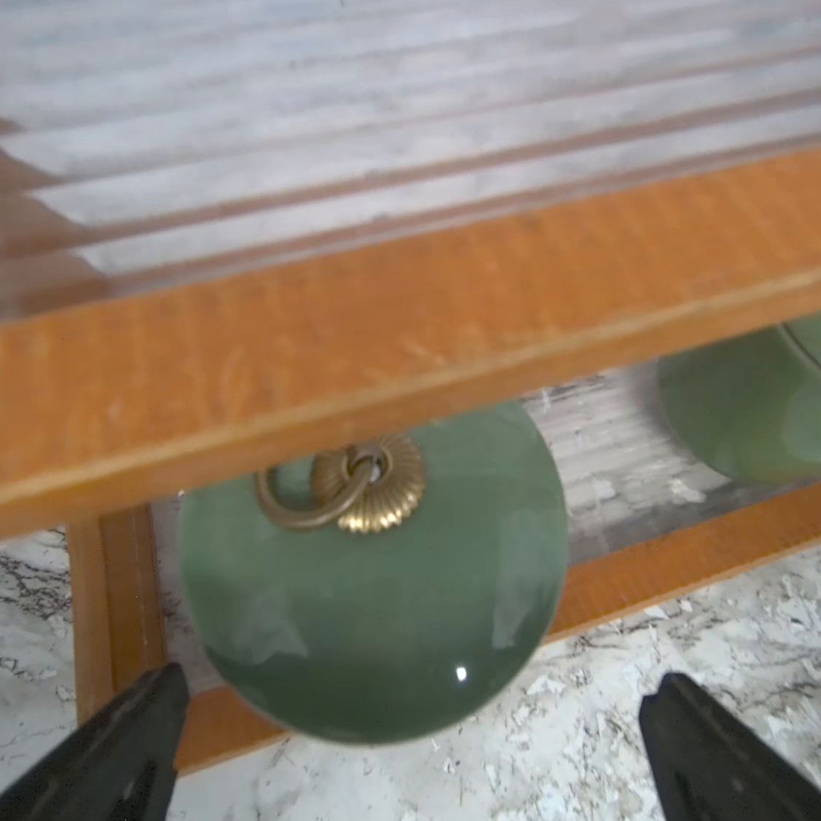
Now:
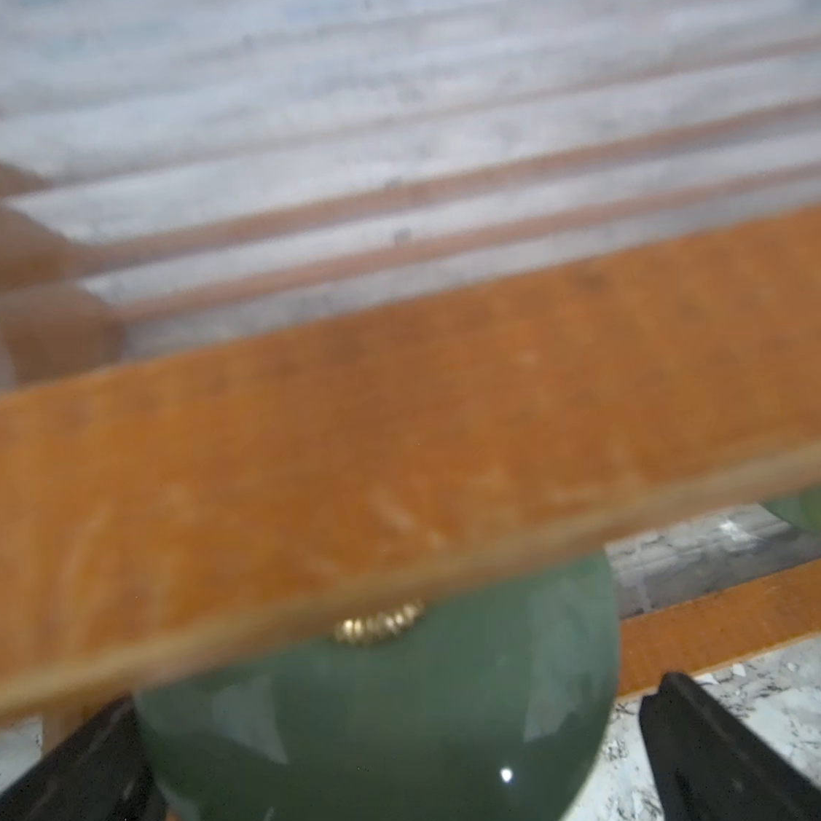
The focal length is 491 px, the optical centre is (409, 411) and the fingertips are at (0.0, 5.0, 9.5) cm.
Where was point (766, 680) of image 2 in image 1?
[709, 614]
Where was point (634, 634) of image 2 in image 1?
[593, 571]
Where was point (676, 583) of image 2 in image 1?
[631, 531]
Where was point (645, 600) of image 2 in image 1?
[605, 545]
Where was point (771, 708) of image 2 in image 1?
[713, 637]
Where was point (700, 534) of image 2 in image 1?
[651, 491]
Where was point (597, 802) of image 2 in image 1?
[566, 722]
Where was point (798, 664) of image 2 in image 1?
[736, 600]
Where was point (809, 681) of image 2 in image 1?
[746, 613]
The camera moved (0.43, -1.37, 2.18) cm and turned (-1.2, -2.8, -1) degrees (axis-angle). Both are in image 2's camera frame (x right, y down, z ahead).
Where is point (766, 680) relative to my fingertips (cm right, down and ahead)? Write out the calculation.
Match in image 1: (709, 614)
Lens distortion: small
Corrected for the turn = (709, 614) rotated by (1.2, 2.8, 1) degrees = (737, 614)
Shift in y = 614 - 680 = -66 px
Pixels from centre = 614 - 411 = 203 px
Depth = (focal length * move down - pixels from centre * move ahead) / shift = (491 * (-1.37) - 203 * 2.18) / (-66) = (-672.67 - 442.54) / (-66) = -1115.21 / (-66) = 16.9 cm
Right of the camera ≈ 12.3 cm
Down from the camera ≈ 8.6 cm
Offset = (right, down, depth) - fingertips = (12.3, 8.6, 16.9) - (0.0, 5.0, 9.5) = (12.3, 3.6, 7.4) cm
Between the fingers? no
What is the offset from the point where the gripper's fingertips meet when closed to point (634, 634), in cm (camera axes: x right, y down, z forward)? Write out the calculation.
Match in image 1: (593, 571)
Lens distortion: small
Corrected for the turn = (593, 571) rotated by (1.2, 2.8, 1) degrees = (617, 566)
Shift in y = 566 - 634 = -68 px
Pixels from centre = 566 - 411 = 155 px
Depth = (focal length * move down - pixels from centre * move ahead) / shift = (491 * (-1.37) - 155 * 2.18) / (-68) = (-672.67 - 337.9) / (-68) = -1010.57 / (-68) = 14.9 cm
Right of the camera ≈ 6.8 cm
Down from the camera ≈ 6.3 cm
Offset = (right, down, depth) - fingertips = (6.8, 6.3, 14.9) - (0.0, 5.0, 9.5) = (6.8, 1.3, 5.4) cm
Between the fingers? no
